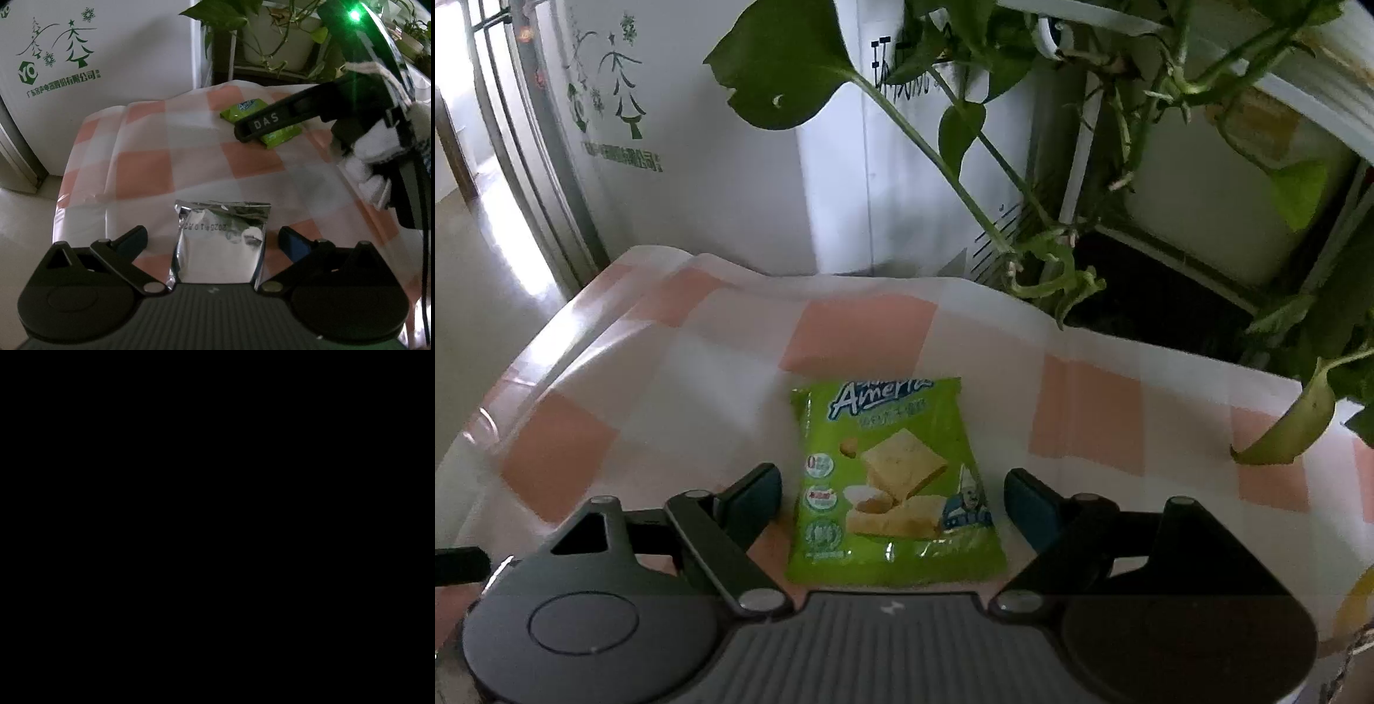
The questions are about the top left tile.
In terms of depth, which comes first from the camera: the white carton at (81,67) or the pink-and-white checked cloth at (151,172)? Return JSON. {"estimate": "pink-and-white checked cloth"}
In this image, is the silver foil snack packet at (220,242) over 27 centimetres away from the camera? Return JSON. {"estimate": false}
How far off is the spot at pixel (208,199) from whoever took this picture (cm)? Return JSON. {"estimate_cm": 16.7}
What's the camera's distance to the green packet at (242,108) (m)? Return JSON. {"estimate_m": 0.232}
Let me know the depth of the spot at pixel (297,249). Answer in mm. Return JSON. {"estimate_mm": 107}
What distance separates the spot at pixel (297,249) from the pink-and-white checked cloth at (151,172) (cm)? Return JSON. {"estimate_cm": 14.0}
